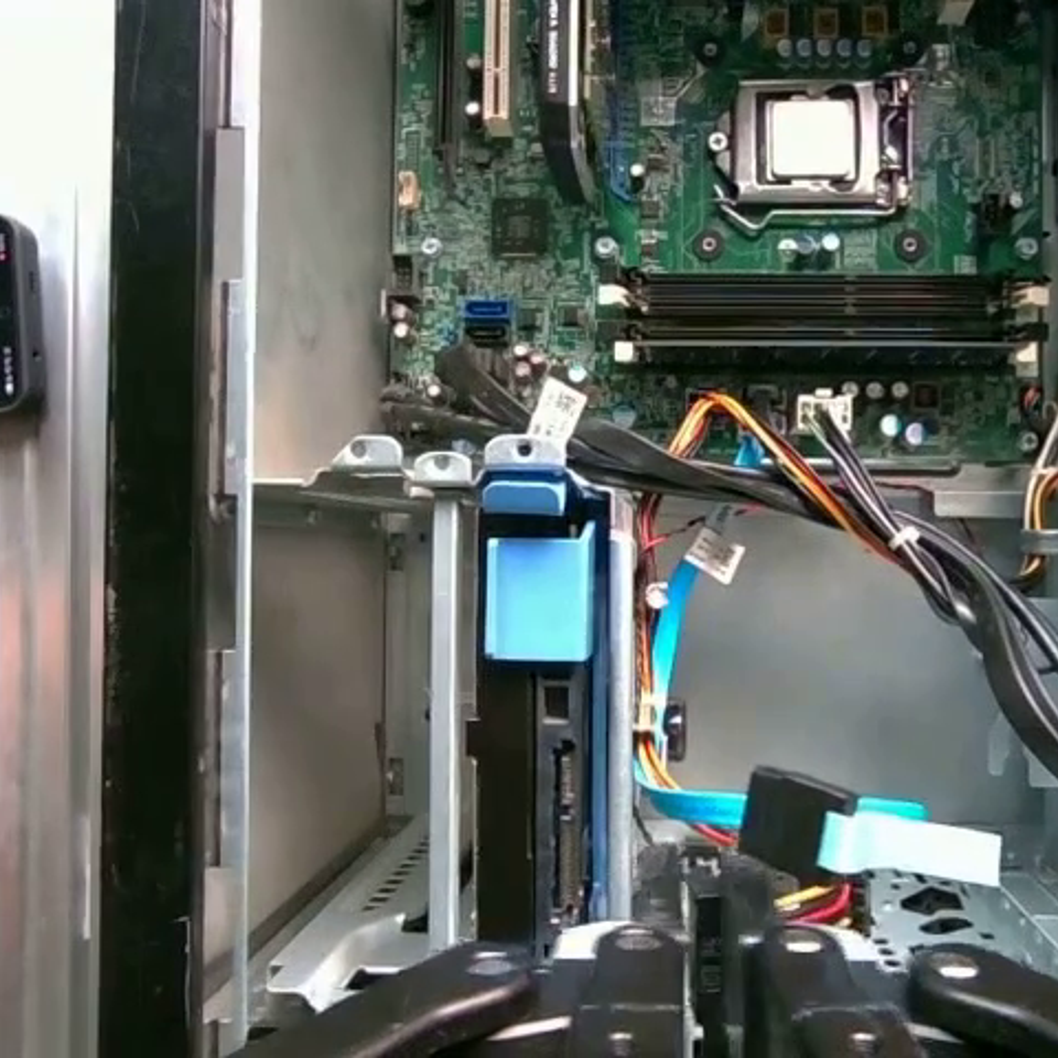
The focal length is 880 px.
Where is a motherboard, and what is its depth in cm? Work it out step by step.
Position in the image: (666, 199)
Edges: (393, 234), (1043, 234)
Span in pixels = 1043 - 393 = 650 px
True span: about 24.5 cm
Depth = focal length * true span / span in pixels = 880 * 24.5 / 650 = 33.2 cm
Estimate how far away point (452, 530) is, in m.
0.190
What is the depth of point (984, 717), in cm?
34.0
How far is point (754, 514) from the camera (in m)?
0.342
